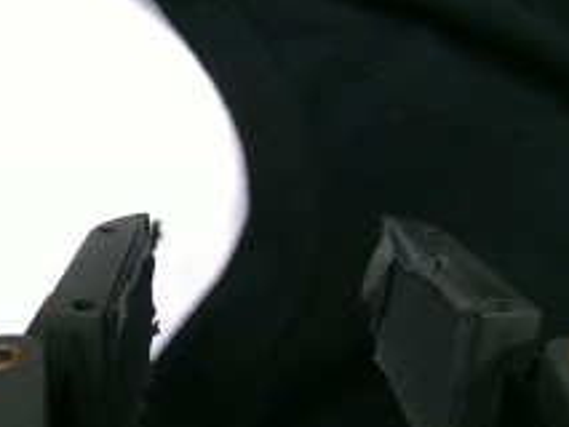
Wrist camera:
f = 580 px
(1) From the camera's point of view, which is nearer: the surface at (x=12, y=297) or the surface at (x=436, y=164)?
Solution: The surface at (x=12, y=297)
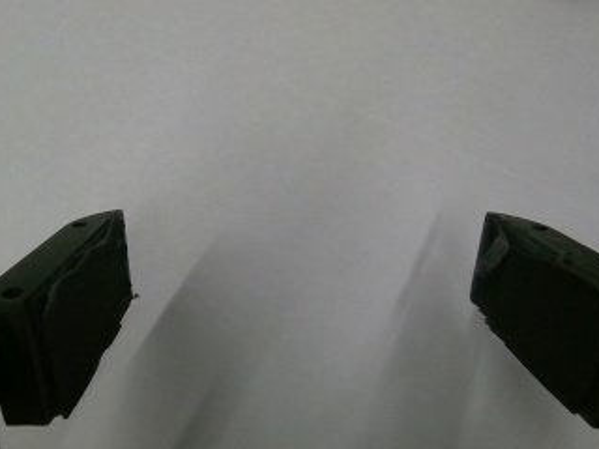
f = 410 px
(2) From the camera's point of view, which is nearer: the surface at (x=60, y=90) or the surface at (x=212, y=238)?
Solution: The surface at (x=212, y=238)
